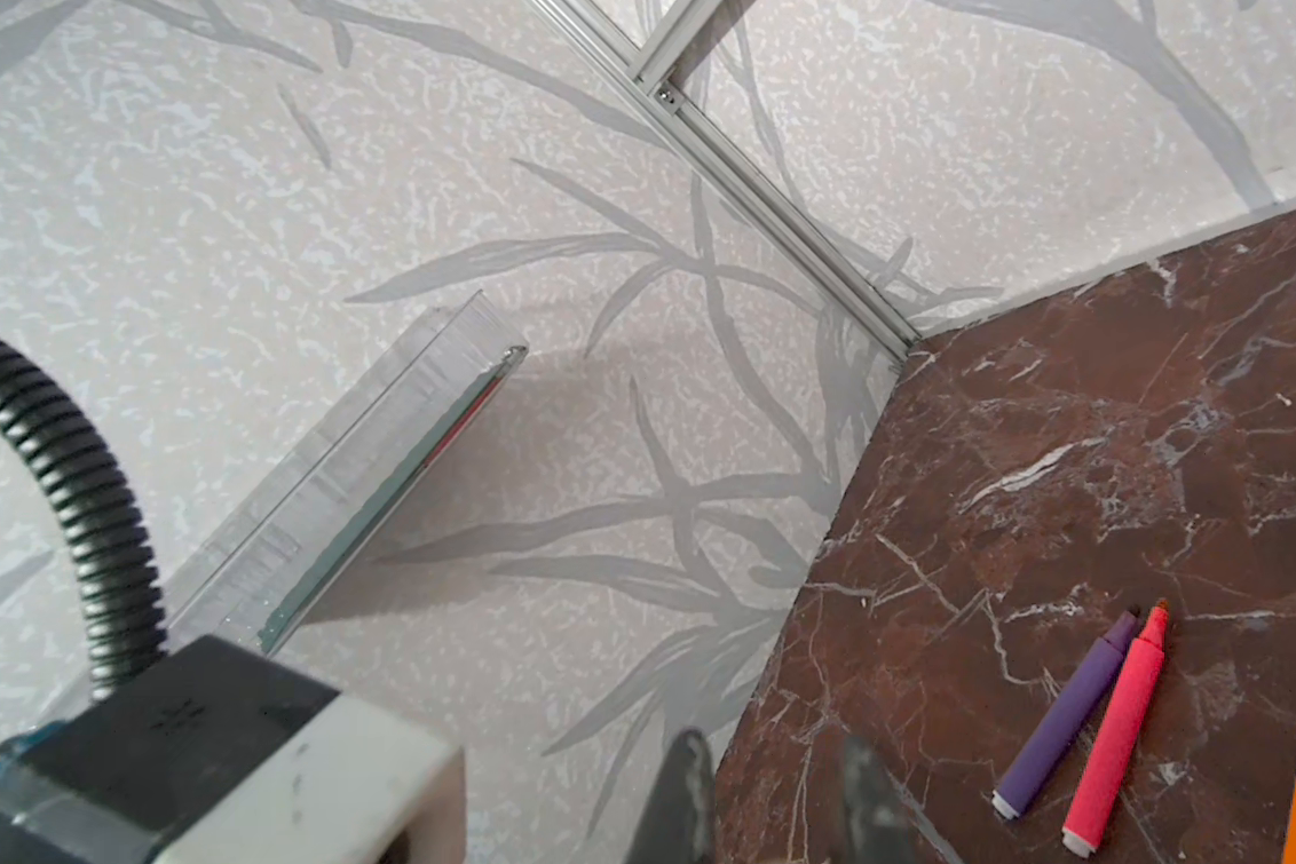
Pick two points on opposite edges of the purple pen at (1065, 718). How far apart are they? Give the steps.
Actual span ~ 12.2 cm
Edges: (1001, 815), (1138, 610)
Apparent span = sqrt((1138 - 1001)**2 + (815 - 610)**2) = 247 px
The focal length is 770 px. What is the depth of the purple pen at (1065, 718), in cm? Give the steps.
Distance from the camera = focal length * actual span / apparent span = 770 * 12.2 / 247 = 38.0 cm
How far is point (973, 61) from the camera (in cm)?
61.1
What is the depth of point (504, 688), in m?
0.620
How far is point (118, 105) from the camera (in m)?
0.574
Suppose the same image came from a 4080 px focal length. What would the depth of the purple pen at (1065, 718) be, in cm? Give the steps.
Distance from the camera = focal length * actual span / apparent span = 4080 * 12.2 / 247 = 201.5 cm
